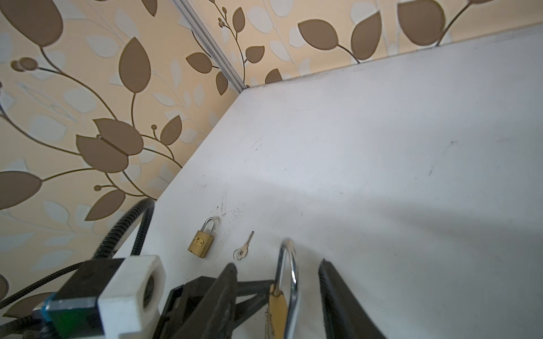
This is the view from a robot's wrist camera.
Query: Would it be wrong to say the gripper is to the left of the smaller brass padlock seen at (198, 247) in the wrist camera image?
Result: yes
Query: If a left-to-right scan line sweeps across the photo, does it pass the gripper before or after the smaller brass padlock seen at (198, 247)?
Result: after
